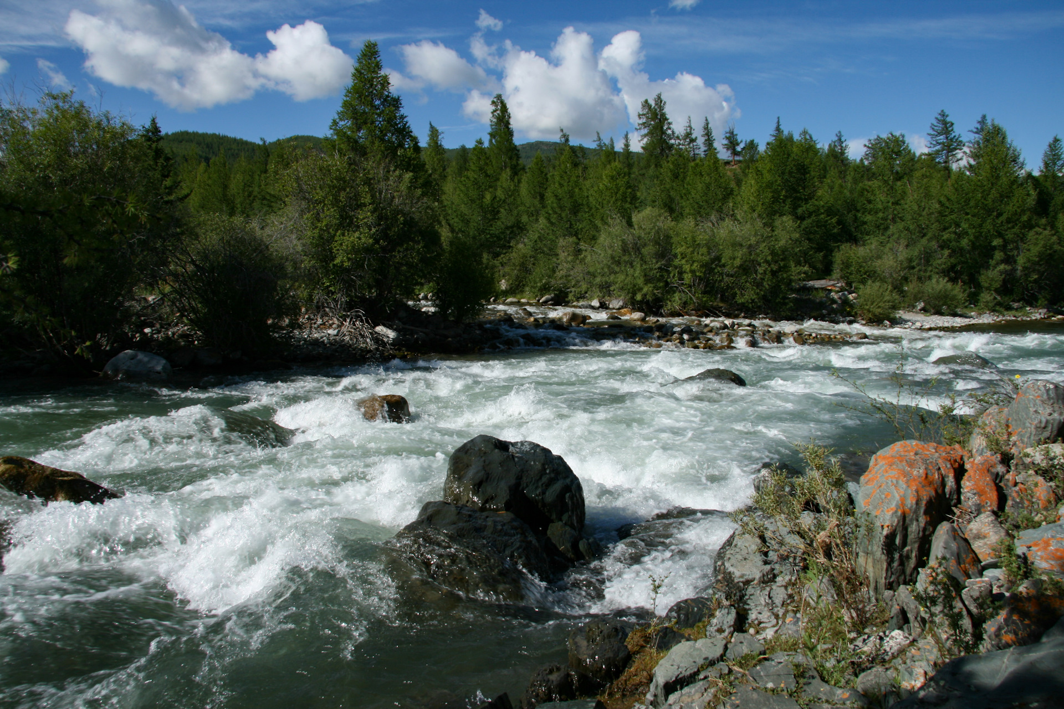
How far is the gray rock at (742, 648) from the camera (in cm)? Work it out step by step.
Endpoints: (725, 655), (764, 646)
Physical size ≈ 28.3 cm
Apparent size = sqrt((764 - 725)^2 + (655 - 646)^2) = 40 px
Focal length ≈ 570 px
Depth = focal length * physical size / apparent size = 570 * 28.3 / 40 = 403.3 cm
